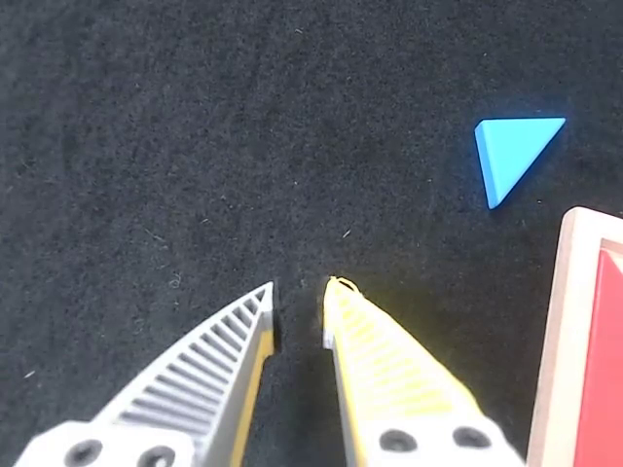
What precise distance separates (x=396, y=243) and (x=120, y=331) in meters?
0.101

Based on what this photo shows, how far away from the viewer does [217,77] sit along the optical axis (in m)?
0.181

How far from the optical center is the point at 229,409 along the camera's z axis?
0.086m

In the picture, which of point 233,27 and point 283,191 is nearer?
point 283,191

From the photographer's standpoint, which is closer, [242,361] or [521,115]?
[242,361]

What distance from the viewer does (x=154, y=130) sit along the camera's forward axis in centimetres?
17.3

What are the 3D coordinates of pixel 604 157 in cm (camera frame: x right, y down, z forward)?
(11.9, -2.8, 17.5)

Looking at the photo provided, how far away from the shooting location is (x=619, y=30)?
19.3 cm

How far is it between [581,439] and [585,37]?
16.2cm

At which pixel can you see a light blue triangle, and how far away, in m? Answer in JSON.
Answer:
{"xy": [512, 156], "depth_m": 0.163}

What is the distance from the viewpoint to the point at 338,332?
11.4 centimetres

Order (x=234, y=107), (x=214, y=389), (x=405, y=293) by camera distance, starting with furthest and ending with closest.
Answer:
(x=234, y=107) > (x=405, y=293) > (x=214, y=389)

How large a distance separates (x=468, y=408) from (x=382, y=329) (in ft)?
0.098

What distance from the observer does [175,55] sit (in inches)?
7.21

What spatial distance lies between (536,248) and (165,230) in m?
0.136

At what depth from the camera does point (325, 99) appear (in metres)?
0.179

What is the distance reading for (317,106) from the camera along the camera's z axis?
17.8 centimetres

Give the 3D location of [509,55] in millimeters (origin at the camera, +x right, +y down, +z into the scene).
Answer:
(87, -72, 187)
